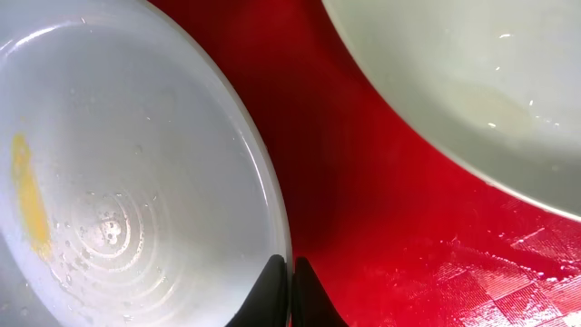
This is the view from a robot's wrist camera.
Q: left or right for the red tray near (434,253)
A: Right
